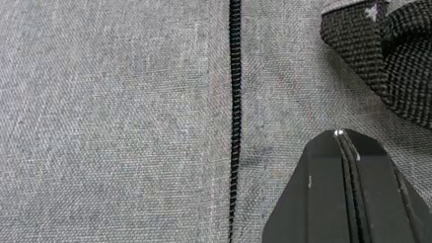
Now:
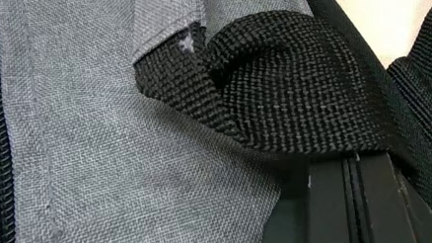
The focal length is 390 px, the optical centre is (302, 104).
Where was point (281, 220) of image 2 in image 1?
on the gripper
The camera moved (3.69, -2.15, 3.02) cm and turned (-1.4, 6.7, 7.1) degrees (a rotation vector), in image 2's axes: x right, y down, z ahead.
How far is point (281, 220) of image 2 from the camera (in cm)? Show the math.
Match in image 1: it moves with the camera, so can't triangulate
Estimated depth ≈ 6.7 cm
